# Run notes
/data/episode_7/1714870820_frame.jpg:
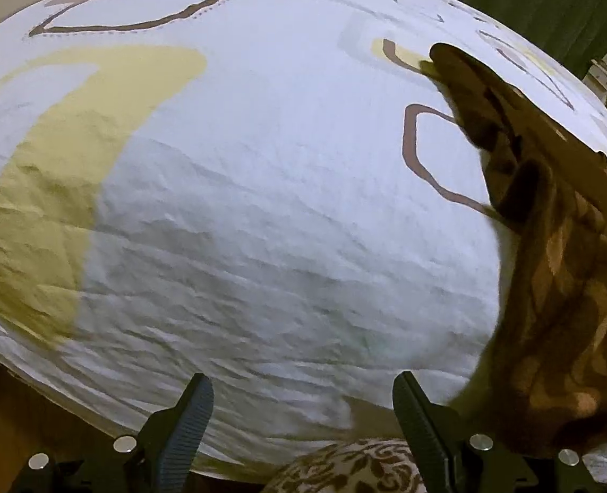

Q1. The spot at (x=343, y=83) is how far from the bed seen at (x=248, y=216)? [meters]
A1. Roughly 0.135m in a straight line.

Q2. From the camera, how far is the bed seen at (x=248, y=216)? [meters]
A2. About 0.130m.

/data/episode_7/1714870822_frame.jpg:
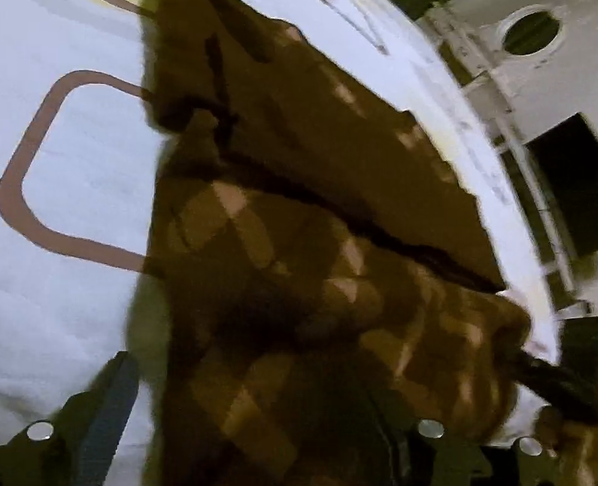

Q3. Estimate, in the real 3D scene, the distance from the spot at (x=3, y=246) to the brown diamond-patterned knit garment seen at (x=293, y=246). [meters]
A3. It's about 0.119m.

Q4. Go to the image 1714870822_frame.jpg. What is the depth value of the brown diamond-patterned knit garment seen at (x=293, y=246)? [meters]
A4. Around 0.166m.

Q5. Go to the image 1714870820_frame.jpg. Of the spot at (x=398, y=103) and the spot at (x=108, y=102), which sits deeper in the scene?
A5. The spot at (x=398, y=103) is further.

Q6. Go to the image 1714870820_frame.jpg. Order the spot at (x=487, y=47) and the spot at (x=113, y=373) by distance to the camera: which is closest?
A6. The spot at (x=113, y=373) is closer.

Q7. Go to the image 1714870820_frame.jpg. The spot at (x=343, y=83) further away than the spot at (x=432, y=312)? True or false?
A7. True

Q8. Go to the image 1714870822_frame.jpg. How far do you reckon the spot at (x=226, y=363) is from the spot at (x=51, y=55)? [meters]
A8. 0.161m

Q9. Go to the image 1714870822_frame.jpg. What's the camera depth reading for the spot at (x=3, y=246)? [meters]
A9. 0.088m or so.

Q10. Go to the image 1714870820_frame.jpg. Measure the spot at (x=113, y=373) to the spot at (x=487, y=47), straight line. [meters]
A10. My estimate is 0.716m.

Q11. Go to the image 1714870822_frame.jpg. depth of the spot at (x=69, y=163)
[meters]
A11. 0.116m, roughly.

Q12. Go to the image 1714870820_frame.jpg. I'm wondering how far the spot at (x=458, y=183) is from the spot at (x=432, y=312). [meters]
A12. Roughly 0.080m.

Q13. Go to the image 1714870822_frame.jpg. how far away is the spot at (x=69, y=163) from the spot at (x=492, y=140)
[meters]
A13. It comes to 2.441m.

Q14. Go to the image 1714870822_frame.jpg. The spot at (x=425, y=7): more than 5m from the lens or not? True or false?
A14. False

